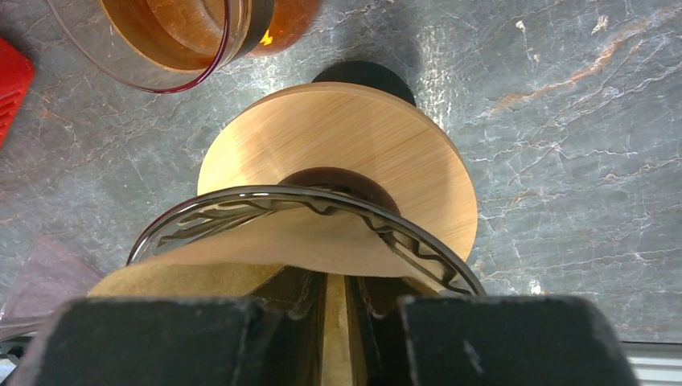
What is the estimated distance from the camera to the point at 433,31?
231 millimetres

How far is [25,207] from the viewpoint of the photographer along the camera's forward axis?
1.230ft

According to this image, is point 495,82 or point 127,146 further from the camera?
point 127,146

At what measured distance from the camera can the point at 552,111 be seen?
249 millimetres

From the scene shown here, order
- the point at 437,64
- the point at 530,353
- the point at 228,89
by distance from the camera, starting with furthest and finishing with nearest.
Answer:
1. the point at 228,89
2. the point at 437,64
3. the point at 530,353

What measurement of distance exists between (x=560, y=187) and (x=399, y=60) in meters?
0.17

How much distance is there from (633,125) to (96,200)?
480 mm

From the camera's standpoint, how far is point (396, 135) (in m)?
0.12

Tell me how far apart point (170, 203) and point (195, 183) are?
42 millimetres

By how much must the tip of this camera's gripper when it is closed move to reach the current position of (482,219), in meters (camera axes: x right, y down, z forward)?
(0.128, 0.005, 0.157)

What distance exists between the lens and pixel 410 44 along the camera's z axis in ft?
0.78

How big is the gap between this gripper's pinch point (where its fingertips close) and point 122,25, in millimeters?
132

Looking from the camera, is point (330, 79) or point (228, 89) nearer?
point (330, 79)

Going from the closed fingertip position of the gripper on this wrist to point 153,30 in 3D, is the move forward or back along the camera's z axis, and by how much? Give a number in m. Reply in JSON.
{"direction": "forward", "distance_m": 0.021}

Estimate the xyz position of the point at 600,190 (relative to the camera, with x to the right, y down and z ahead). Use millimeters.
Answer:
(210, -2, 277)

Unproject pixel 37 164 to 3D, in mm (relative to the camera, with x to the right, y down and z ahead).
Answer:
(-299, -29, 340)

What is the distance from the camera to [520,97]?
247 mm

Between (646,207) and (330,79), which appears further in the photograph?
(646,207)

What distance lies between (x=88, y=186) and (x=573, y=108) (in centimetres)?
43.8

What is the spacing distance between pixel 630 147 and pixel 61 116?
1.537 feet

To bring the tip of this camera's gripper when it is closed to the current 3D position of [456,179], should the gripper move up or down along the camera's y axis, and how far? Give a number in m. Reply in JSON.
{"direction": "up", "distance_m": 0.023}

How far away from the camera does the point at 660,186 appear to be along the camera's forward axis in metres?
0.27

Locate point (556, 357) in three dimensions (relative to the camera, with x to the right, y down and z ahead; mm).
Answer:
(19, 14, 30)

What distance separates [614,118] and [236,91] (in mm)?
281

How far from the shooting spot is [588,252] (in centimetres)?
31.1

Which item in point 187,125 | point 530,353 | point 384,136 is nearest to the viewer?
point 530,353

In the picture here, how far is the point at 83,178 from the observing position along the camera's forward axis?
342 millimetres
